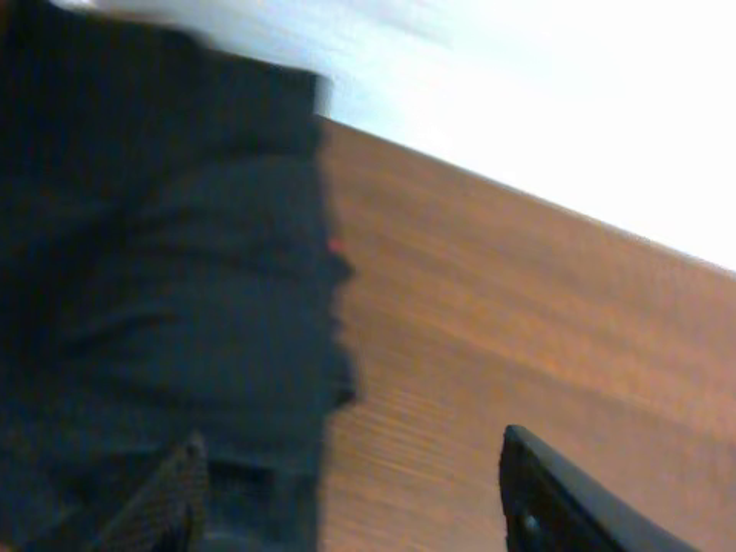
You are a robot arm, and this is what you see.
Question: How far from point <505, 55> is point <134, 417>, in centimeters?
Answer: Just about 31.3cm.

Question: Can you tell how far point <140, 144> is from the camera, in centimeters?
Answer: It's 28.8cm away.

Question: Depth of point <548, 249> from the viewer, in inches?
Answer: I'd estimate 17.1in.

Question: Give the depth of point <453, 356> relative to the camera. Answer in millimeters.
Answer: I'd estimate 391mm.

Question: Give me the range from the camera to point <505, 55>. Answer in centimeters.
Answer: Looks like 32.7cm.

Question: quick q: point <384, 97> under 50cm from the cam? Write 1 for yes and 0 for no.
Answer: 1

